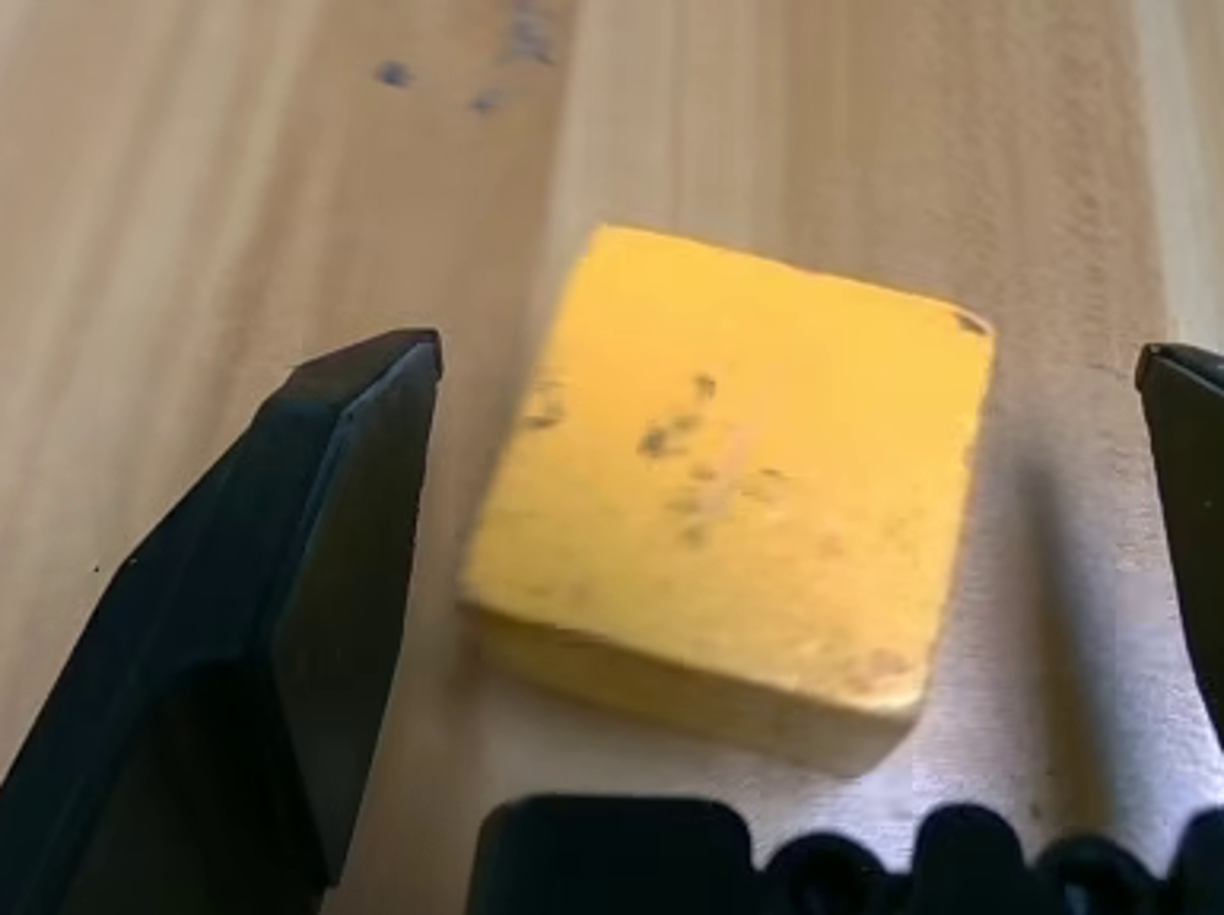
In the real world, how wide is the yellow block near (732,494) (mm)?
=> 38 mm.
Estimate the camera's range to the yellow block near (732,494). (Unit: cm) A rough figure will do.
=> 10 cm.
